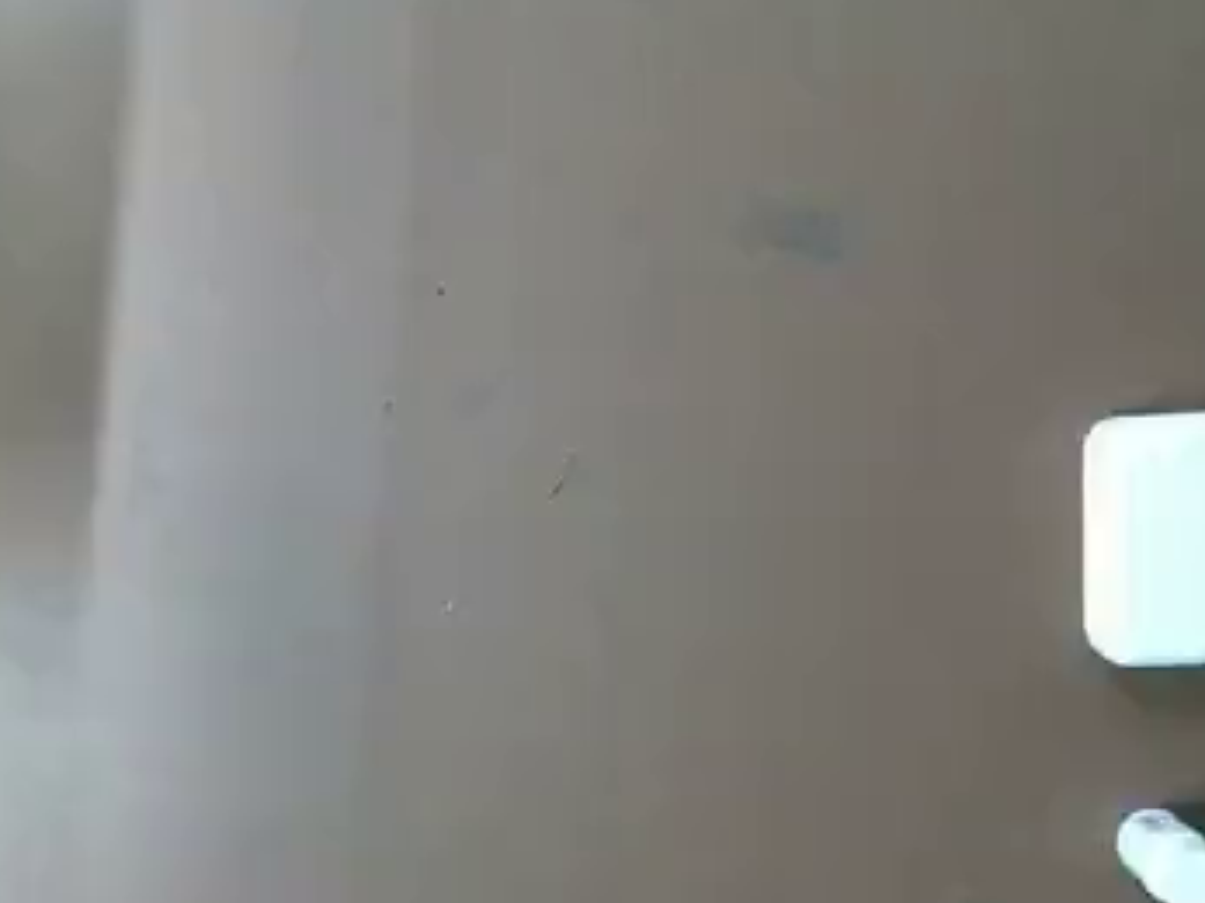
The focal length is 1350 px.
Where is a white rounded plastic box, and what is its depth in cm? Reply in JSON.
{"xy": [1175, 540], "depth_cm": 57.2}
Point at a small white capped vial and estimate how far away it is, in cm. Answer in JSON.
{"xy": [1175, 859], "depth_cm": 57.7}
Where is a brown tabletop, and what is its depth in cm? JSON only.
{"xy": [553, 786], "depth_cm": 62.6}
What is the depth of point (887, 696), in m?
0.62
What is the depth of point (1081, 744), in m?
0.62
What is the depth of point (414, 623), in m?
0.62
